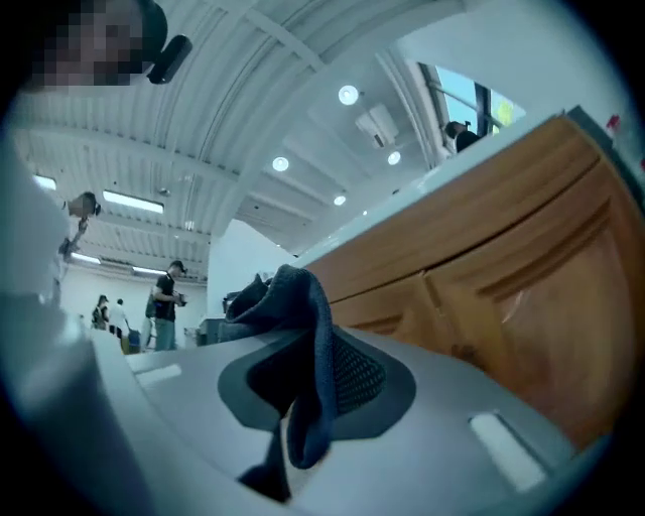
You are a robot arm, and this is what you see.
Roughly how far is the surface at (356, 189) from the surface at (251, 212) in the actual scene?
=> It's about 5.42 meters.
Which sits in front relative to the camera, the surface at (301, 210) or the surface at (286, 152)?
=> The surface at (286, 152), I think.
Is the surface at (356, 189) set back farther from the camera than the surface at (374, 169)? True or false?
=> true
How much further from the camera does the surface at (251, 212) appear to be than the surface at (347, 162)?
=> 1.15 meters behind.
